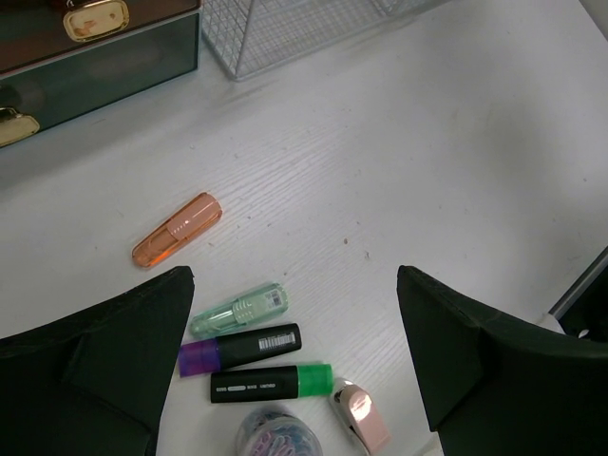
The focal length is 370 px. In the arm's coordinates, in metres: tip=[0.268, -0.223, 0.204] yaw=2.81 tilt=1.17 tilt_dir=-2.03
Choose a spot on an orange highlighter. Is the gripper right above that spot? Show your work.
Orange highlighter: at (201, 213)
Going straight down, the gripper lands at: (241, 305)
Error right in the picture ≈ -0.038 m
Error up in the picture ≈ 0.079 m
Picture right, in the arm's axes = (cos(yaw), sin(yaw)) = (cos(2.81), sin(2.81)) = (-0.946, 0.326)
Picture up, in the arm's axes = (-sin(yaw), cos(yaw)) = (-0.326, -0.946)
Move = error right * picture right + error up * picture up = -0.038 * (-0.946, 0.326) + 0.079 * (-0.326, -0.946) = (0.010, -0.087) m
Goal = tip + move = (0.268, -0.223) + (0.010, -0.087) = (0.278, -0.310) m
Length of the move = sqrt(0.010^2 + (-0.087)^2) = 0.088 m
Lined up (within 0.02 m)? 0.088 >= 0.02, so no
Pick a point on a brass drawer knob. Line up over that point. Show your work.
Brass drawer knob: at (91, 21)
Going straight down, the gripper lands at: (241, 305)
Error right in the picture ≈ -0.109 m
Error up in the picture ≈ 0.159 m
Picture right, in the arm's axes = (cos(yaw), sin(yaw)) = (cos(2.81), sin(2.81)) = (-0.946, 0.326)
Picture up, in the arm's axes = (-sin(yaw), cos(yaw)) = (-0.326, -0.946)
Move = error right * picture right + error up * picture up = -0.109 * (-0.946, 0.326) + 0.159 * (-0.326, -0.946) = (0.051, -0.186) m
Goal = tip + move = (0.268, -0.223) + (0.051, -0.186) = (0.319, -0.409) m
Length of the move = sqrt(0.051^2 + (-0.186)^2) = 0.193 m
Already lined up (within 0.02 m)? 0.193 >= 0.02, so no
